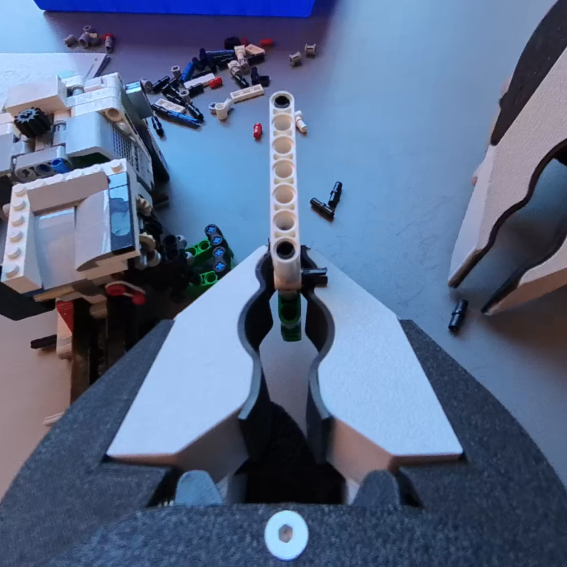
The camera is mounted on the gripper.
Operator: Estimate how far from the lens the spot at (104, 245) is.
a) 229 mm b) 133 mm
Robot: b)
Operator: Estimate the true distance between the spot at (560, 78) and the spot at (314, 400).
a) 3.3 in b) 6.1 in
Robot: b)
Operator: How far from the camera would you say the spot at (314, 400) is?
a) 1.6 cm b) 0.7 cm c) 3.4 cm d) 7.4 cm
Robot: d)
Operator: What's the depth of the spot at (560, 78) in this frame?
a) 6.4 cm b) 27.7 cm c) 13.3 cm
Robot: c)
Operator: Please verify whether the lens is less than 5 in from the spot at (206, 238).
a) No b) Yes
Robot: a)
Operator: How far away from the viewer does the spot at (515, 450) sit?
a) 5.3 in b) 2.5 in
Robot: b)
